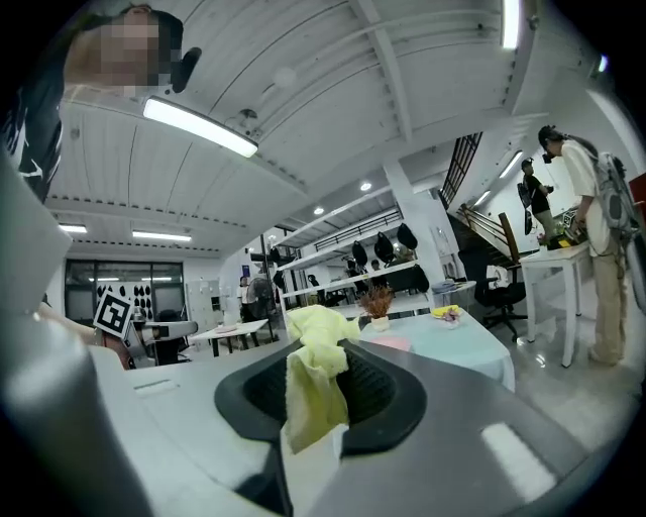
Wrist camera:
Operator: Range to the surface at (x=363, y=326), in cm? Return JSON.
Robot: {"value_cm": 204.3}
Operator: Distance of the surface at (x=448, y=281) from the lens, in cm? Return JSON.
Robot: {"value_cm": 121.0}
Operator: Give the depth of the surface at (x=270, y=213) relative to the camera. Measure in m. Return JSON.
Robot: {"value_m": 3.197}
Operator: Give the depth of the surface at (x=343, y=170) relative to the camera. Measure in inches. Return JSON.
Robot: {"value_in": 90.5}
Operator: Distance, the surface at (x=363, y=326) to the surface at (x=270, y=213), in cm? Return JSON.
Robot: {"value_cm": 289.3}
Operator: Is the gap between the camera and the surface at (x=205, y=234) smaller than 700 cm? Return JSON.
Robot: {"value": true}
